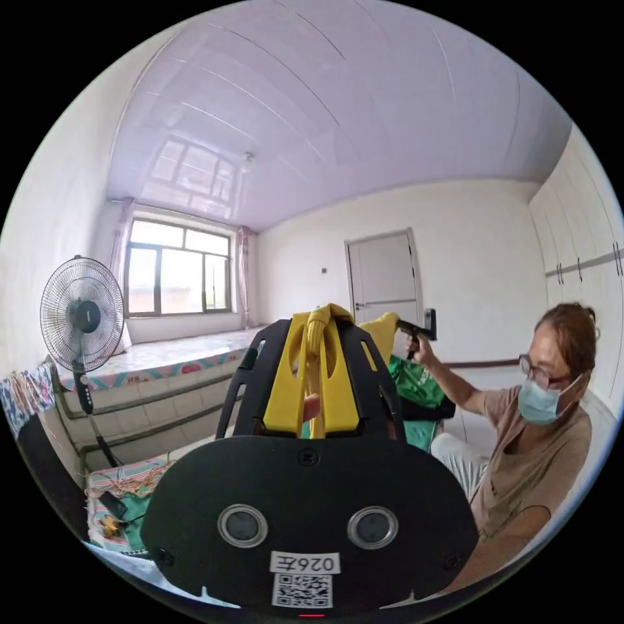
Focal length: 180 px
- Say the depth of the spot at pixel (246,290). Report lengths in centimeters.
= 387.2
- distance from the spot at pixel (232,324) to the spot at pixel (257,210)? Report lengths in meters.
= 2.414
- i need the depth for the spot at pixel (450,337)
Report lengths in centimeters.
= 226.4
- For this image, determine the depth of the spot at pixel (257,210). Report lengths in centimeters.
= 319.0
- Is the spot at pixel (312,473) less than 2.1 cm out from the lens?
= no
